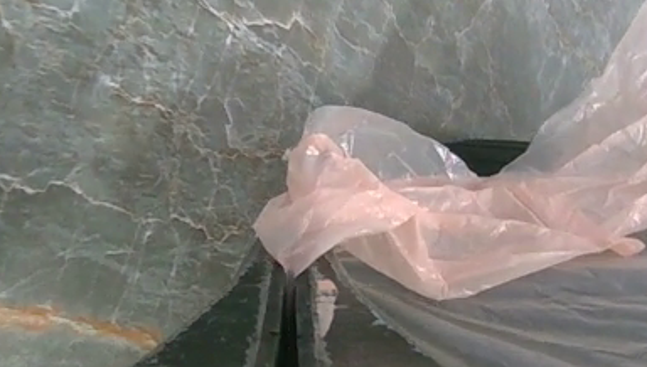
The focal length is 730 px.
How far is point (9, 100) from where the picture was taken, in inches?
5.9 inches

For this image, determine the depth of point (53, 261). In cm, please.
16.5 centimetres

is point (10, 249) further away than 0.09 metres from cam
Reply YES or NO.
YES

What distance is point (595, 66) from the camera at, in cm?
34.6 centimetres

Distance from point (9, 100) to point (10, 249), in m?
0.033 metres

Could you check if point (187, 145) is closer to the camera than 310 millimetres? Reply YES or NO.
YES

